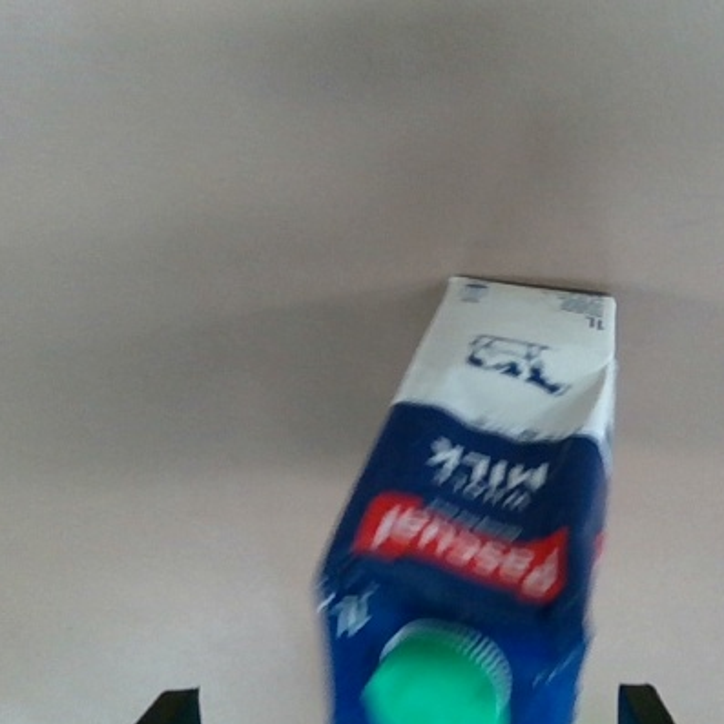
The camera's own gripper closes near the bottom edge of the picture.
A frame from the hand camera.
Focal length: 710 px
[INFO] approach-axis distance from the jaw tips to the green cap: 0.7 cm.
[INFO] lateral move to align with the green cap: Right: 0.6 cm.
